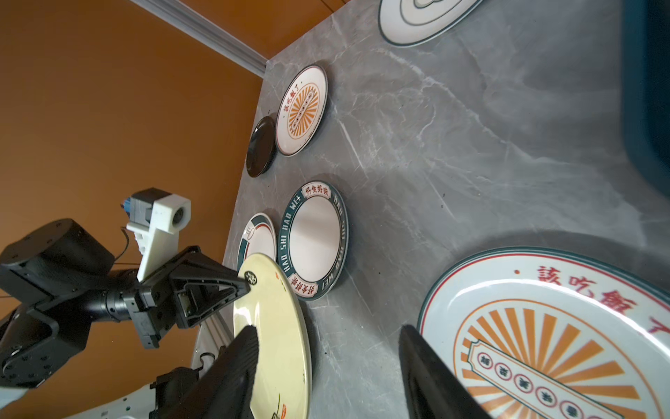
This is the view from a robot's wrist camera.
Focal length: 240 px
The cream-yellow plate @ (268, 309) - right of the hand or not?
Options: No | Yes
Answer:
No
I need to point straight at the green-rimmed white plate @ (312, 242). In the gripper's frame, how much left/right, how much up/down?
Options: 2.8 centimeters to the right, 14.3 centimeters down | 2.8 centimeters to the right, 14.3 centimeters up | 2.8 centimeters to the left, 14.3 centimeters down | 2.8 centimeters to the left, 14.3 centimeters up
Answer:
2.8 centimeters to the left, 14.3 centimeters down
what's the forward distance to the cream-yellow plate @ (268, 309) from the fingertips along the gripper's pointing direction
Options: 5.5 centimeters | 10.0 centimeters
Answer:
10.0 centimeters
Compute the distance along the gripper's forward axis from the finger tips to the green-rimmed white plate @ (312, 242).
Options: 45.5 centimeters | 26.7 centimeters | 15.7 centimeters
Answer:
26.7 centimeters
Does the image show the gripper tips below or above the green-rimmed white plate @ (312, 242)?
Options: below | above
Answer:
below
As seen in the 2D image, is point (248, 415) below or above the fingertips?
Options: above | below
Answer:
below
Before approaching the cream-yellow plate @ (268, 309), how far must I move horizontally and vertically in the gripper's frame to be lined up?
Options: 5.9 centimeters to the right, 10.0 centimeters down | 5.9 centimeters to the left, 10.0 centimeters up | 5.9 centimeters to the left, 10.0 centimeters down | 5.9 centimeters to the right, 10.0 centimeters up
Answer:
5.9 centimeters to the left, 10.0 centimeters down
